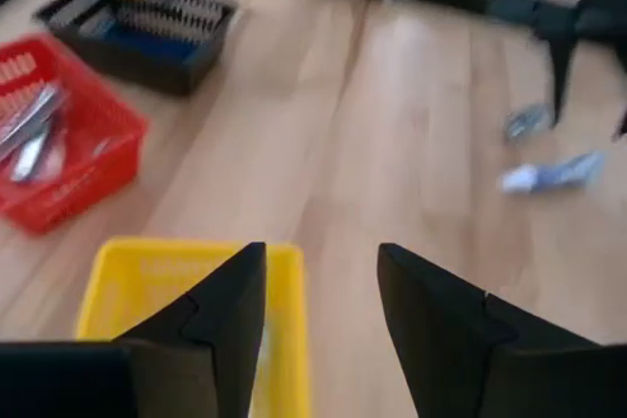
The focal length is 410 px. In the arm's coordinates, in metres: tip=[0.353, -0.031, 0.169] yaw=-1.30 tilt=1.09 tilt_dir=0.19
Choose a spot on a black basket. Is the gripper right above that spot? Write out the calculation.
Black basket: at (144, 29)
Where the gripper would land: below the picture
Gap right in the picture ≈ -0.145 m
Gap up in the picture ≈ 0.366 m
Picture right, in the arm's axes = (cos(yaw), sin(yaw)) = (cos(-1.30), sin(-1.30)) = (0.267, -0.964)
Picture up, in the arm's axes = (-sin(yaw), cos(yaw)) = (0.964, 0.267)
Move = gap right × picture right + gap up × picture up = -0.145 × (0.267, -0.964) + 0.366 × (0.964, 0.267) = (0.314, 0.238) m
Target = tip + move = (0.353, -0.031) + (0.314, 0.238) = (0.667, 0.207) m
Length of the move = √(0.314² + 0.238²) = 0.394 m
Lined up (within 0.02 m)? 0.394 ≥ 0.02, so no
